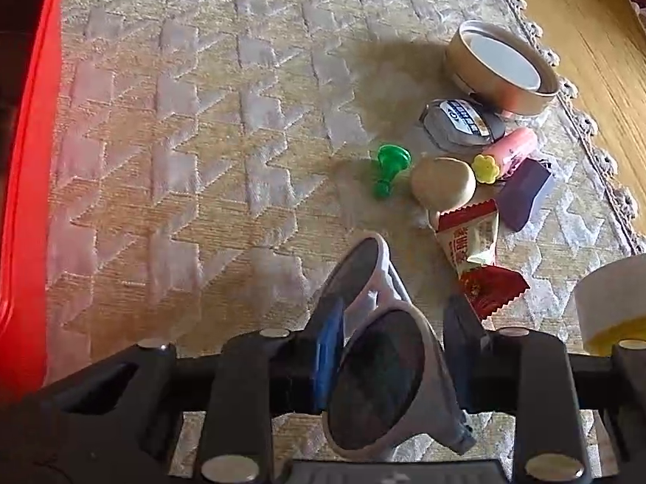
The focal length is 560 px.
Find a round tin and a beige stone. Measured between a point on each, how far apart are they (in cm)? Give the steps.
Round tin: at (503, 68), depth ≈ 33.7 cm
Beige stone: at (444, 182), depth ≈ 25.8 cm
Offset across the image ≈ 8.3 cm
Depth offset = 33.7 − 25.8 = 7.9 cm
Total distance = √(offset across the image² + depth offset²) = √(8.3² + 7.9²) = 11.5 cm
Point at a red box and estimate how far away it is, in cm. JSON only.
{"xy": [31, 141], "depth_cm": 15.8}
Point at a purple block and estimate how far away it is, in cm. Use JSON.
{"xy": [525, 193], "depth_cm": 28.6}
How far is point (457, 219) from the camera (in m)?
0.258
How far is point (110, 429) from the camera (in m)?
0.062
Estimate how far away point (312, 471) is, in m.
0.060
